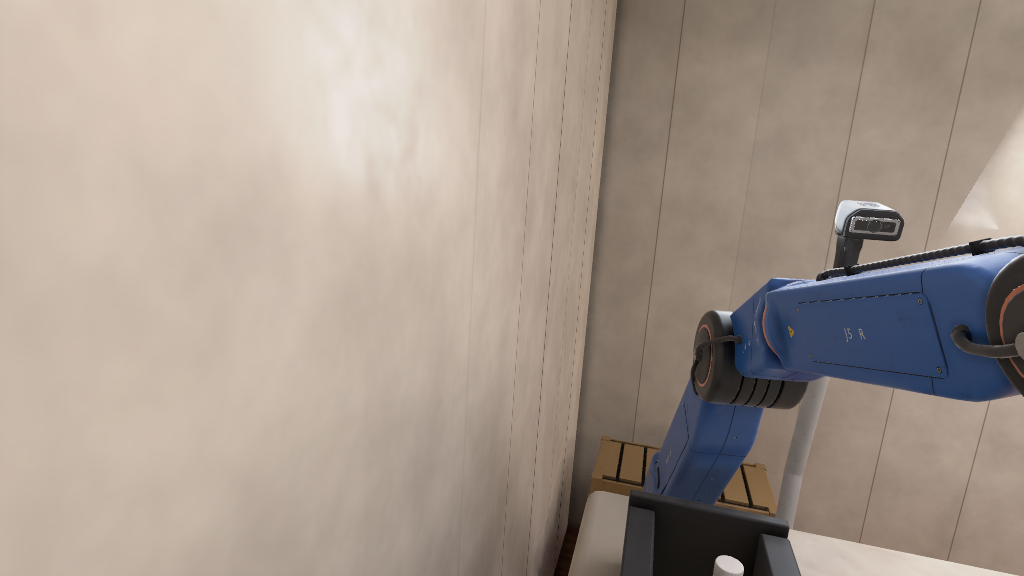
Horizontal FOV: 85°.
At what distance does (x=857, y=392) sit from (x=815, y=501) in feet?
1.30

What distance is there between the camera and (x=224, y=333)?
289mm

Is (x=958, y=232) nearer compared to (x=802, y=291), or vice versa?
(x=802, y=291)

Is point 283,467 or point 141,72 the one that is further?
point 283,467

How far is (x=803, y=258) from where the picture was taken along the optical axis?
171.6 cm

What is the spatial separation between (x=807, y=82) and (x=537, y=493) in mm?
1370

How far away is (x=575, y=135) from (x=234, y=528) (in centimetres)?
110.2

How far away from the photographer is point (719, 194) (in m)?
1.74

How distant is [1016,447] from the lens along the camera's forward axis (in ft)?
5.46

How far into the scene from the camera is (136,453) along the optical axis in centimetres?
24.7

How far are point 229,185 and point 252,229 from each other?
0.092 ft

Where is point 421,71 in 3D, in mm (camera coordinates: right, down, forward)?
(-76, -182, 474)

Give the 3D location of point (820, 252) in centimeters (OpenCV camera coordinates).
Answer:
(93.2, -10.7, 170.1)

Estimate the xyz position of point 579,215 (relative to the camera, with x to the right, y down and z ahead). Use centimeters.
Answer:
(17.6, -18.9, 146.9)

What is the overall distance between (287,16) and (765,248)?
169.4 cm

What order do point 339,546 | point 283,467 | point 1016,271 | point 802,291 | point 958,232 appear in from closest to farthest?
point 1016,271, point 283,467, point 339,546, point 802,291, point 958,232

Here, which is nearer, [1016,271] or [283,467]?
[1016,271]

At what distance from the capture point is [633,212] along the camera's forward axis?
1822mm

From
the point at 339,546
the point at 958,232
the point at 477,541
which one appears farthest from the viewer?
the point at 958,232

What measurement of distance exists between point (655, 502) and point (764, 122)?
4.589ft

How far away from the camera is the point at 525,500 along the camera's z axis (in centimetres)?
118.9

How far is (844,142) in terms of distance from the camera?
5.343ft

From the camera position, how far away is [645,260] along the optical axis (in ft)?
6.04
